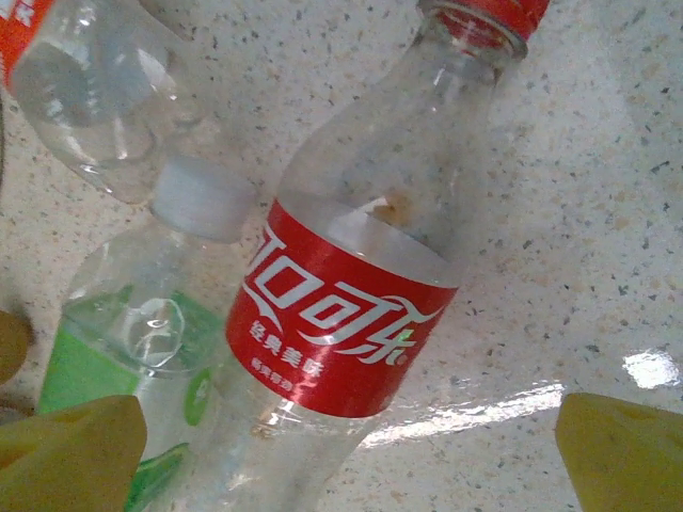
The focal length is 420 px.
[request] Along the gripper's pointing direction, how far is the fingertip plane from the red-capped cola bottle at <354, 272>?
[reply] 2.2 cm
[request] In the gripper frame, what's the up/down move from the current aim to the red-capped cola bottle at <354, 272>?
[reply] up 2.4 cm
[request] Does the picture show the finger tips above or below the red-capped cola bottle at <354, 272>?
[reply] below
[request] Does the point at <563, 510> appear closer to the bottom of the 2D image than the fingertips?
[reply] yes
